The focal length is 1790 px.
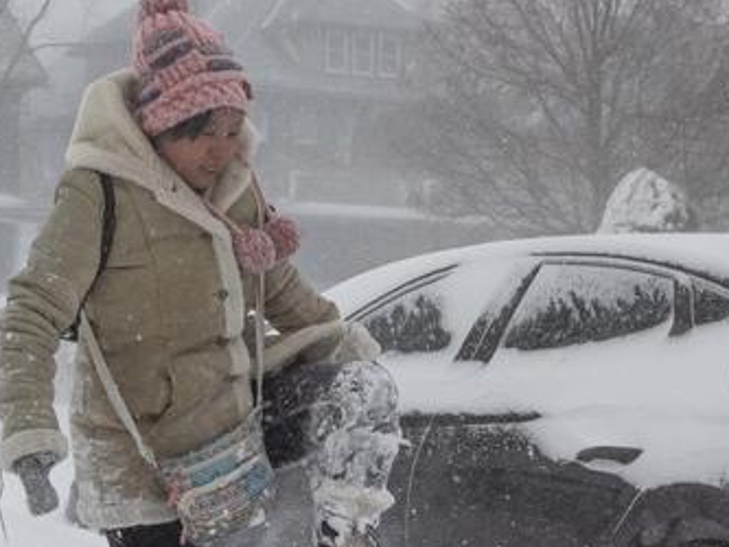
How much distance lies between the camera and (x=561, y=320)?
5591mm

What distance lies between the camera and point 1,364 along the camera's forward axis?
3890mm

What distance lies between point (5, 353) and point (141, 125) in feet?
2.03

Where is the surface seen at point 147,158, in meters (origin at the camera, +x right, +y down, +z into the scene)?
(-0.49, -0.26, 4.01)

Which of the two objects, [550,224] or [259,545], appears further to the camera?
[550,224]

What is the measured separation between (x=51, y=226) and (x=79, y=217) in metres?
0.07

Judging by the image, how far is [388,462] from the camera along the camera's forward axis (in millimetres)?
4135

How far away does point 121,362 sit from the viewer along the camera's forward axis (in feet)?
13.3

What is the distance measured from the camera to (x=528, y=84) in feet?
78.6

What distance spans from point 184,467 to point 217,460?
3.0 inches

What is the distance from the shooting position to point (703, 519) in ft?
15.6

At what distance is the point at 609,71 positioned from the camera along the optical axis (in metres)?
24.1

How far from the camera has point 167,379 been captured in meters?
4.05

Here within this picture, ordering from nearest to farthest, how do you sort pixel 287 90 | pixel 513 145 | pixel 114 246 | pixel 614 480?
pixel 114 246
pixel 614 480
pixel 513 145
pixel 287 90

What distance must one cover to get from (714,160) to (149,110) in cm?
2079

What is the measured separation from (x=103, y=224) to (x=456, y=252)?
2408mm

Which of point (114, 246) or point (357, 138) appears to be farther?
point (357, 138)

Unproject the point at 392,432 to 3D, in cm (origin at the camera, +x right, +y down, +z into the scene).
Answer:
(6, 36, 414)

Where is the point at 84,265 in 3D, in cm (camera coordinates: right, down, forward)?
(-62, -2, 395)

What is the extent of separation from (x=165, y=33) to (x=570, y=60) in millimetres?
19873

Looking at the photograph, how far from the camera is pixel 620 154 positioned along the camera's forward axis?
946 inches

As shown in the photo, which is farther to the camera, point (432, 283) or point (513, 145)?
point (513, 145)

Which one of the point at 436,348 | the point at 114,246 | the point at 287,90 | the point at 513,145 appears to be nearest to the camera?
the point at 114,246
